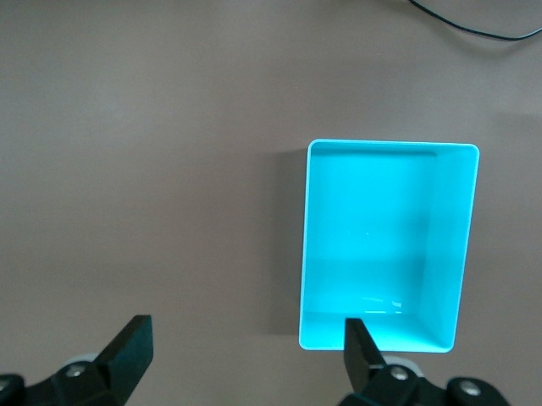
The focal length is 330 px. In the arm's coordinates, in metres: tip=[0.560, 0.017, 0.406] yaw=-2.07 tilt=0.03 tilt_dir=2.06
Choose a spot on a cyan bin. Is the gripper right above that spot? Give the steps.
Cyan bin: at (322, 245)
Going straight down, the gripper lands at: (268, 205)
Offset right in the image ≈ 0.095 m
Offset up in the image ≈ -0.074 m
Image right, in the arm's axes = (cos(yaw), sin(yaw)) = (cos(-2.07), sin(-2.07)) = (-0.479, -0.878)
Image up, in the arm's axes = (-sin(yaw), cos(yaw)) = (0.878, -0.479)
Move = offset right * image right + offset up * image up = 0.095 * (-0.479, -0.878) + (-0.074) * (0.878, -0.479) = (-0.110, -0.048) m
Goal = tip + move = (0.560, 0.017) + (-0.110, -0.048) = (0.450, -0.031) m
Length of the move = sqrt((-0.110)^2 + (-0.048)^2) = 0.120 m
Lined up (within 0.02 m)? 0.120 >= 0.02, so no
